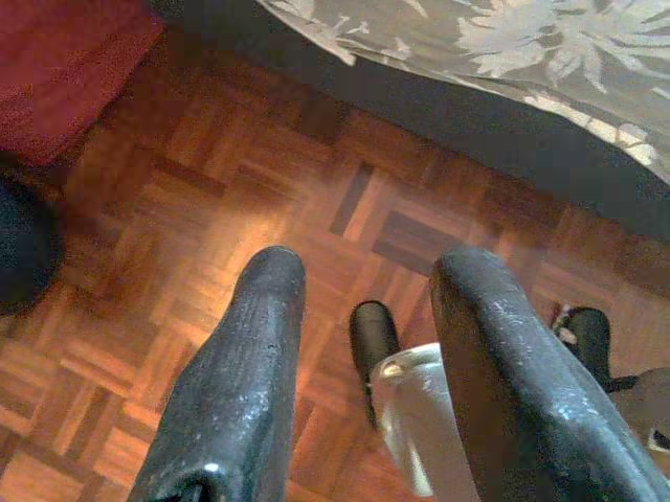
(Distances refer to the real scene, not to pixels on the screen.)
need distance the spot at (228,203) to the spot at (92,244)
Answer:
about 22.2 cm
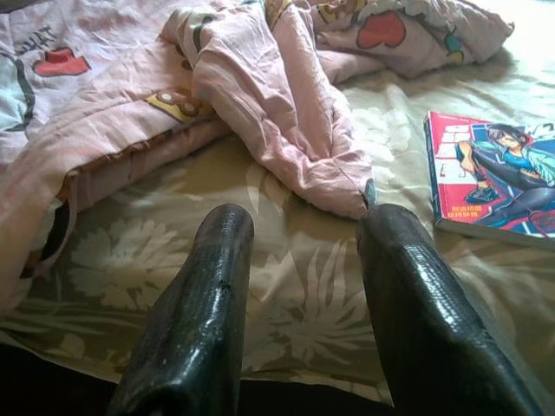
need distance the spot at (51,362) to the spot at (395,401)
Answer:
about 42.0 cm
